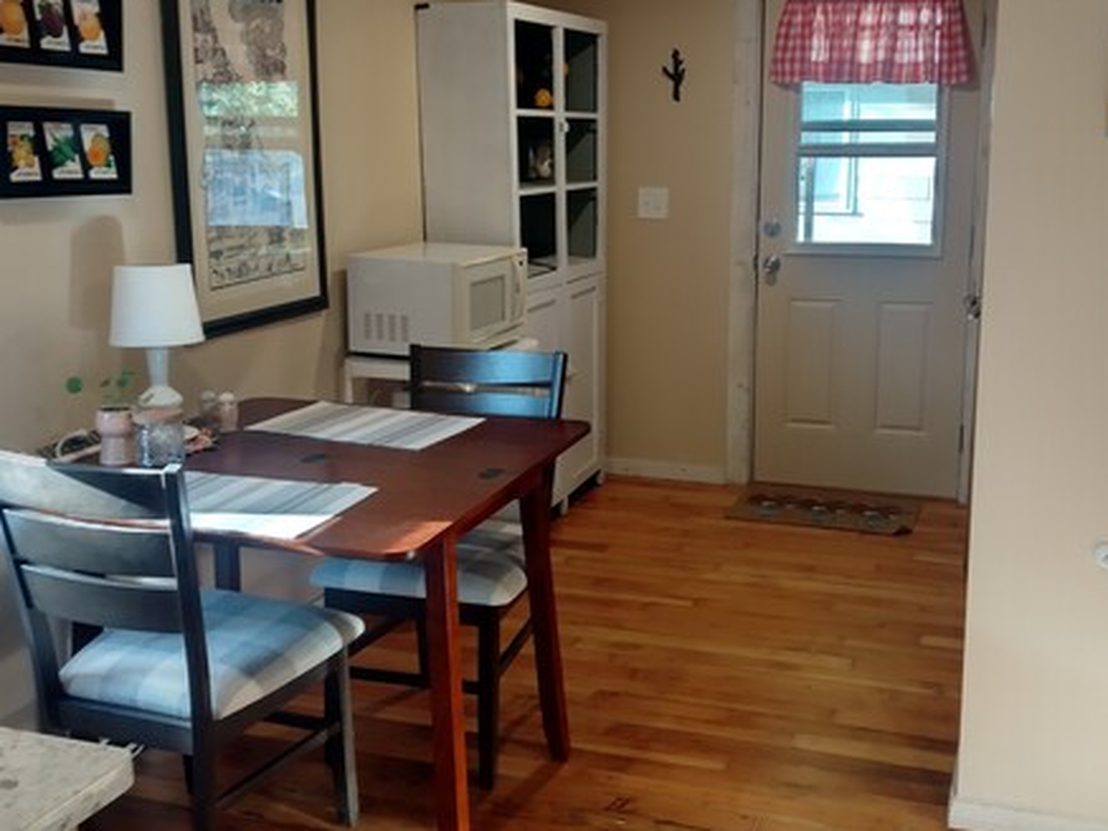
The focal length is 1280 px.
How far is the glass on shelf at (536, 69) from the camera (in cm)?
462.9
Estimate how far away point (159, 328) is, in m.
2.670
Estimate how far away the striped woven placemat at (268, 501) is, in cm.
233.0
